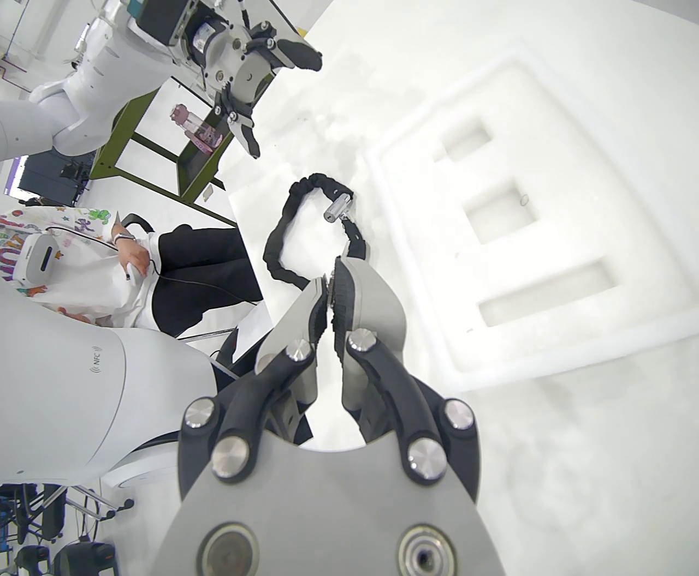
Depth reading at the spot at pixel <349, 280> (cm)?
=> Around 11.0 centimetres.
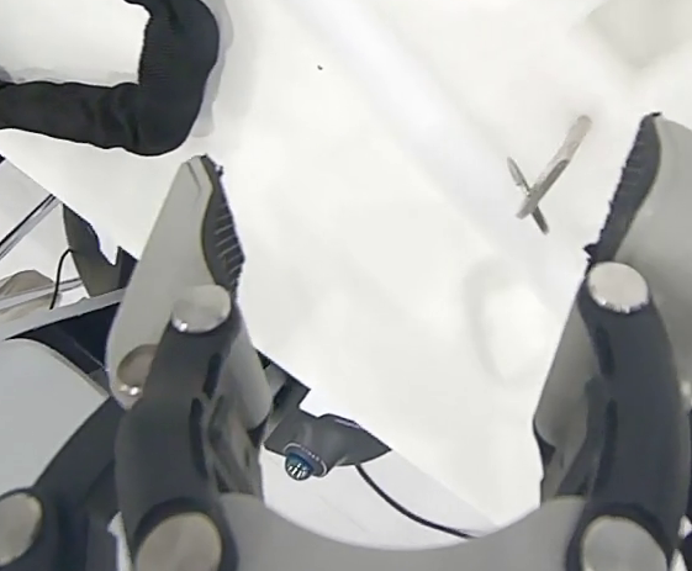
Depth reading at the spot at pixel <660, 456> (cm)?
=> Around 7.1 centimetres.
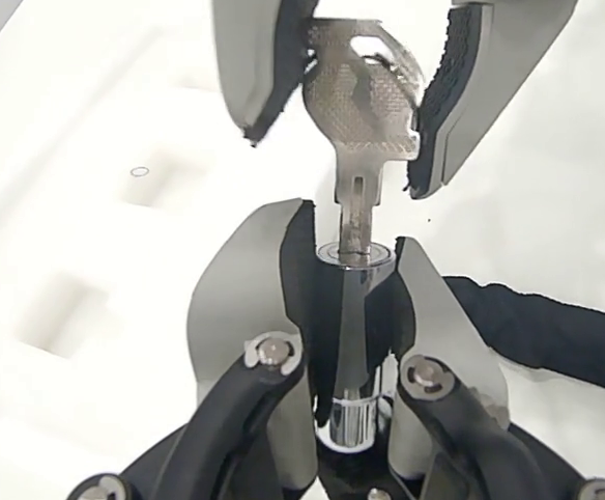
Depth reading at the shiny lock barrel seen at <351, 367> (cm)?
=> Around 11.2 centimetres.
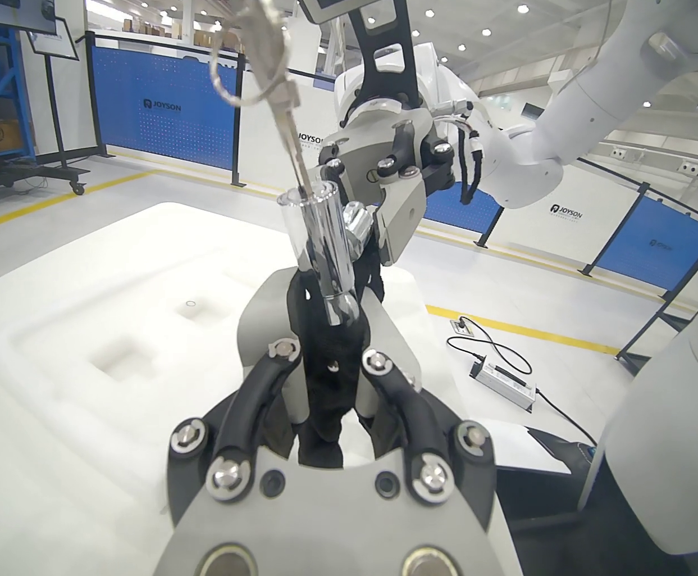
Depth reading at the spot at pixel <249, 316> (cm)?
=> Around 8.8 centimetres.
